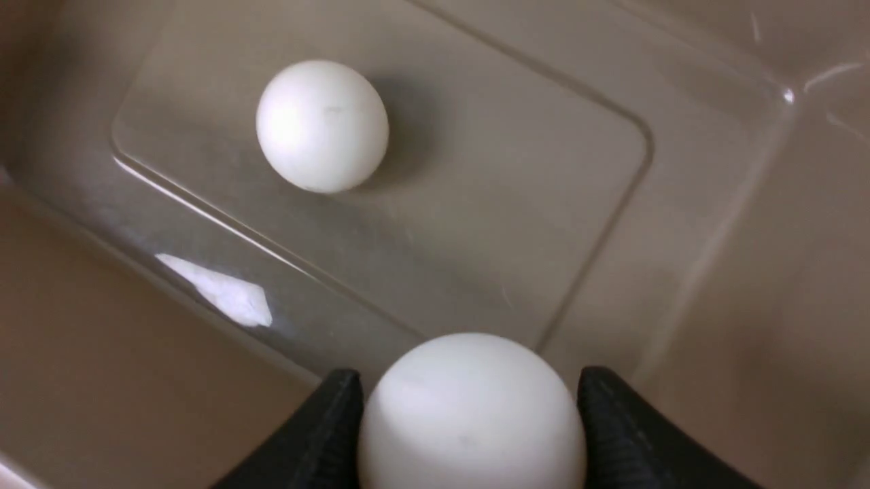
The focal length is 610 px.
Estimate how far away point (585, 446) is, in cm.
10.6
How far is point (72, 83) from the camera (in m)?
0.22
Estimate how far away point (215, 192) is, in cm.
21.5
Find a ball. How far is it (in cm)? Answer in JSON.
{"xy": [321, 114], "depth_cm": 17.9}
